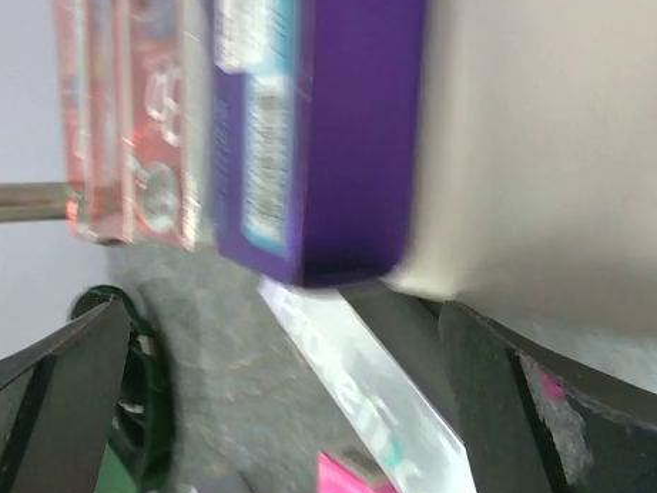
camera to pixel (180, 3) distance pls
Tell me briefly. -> Seen from the camera, pixel (180, 3) lies at a depth of 0.181 meters.
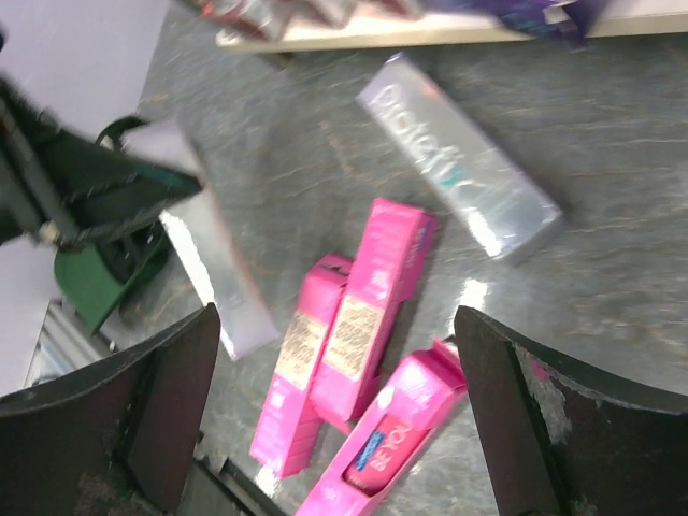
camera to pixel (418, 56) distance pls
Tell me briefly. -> Seen from the camera, pixel (418, 56) lies at a depth of 0.341 meters.
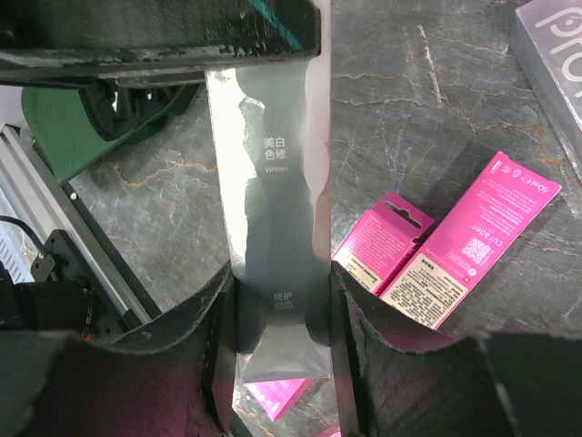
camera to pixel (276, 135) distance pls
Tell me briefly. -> Seen from the camera, pixel (276, 135) lies at a depth of 0.107 meters.
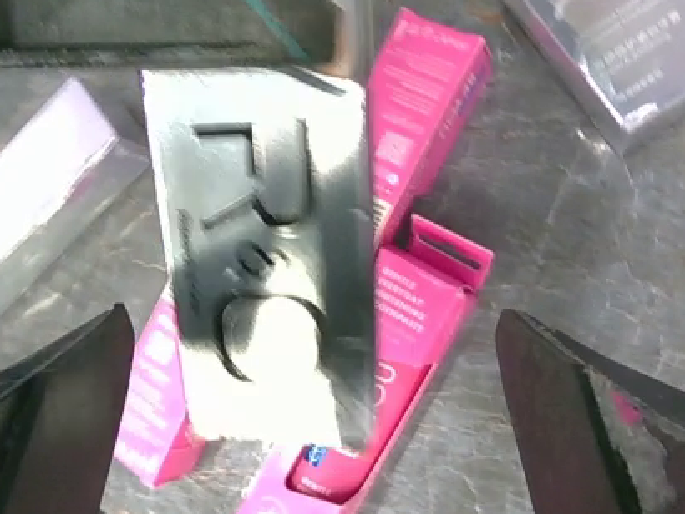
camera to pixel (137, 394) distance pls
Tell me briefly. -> Seen from the camera, pixel (137, 394) lies at a depth of 0.289 meters.
